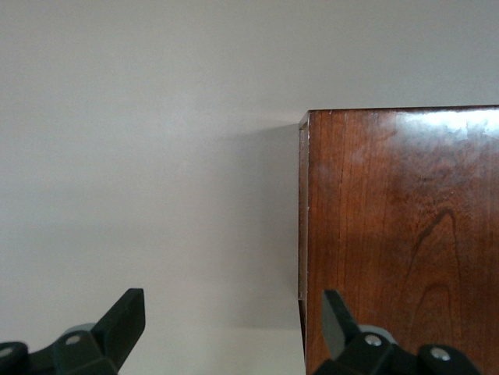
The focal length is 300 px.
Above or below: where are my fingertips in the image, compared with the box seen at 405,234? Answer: The fingertips appear below the box seen at 405,234 in the image.
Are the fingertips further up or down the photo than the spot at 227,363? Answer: The fingertips are further up in the photo.
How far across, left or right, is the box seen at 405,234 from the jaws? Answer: Roughly 7.5 inches right for the box seen at 405,234.
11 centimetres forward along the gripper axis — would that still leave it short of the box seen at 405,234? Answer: yes
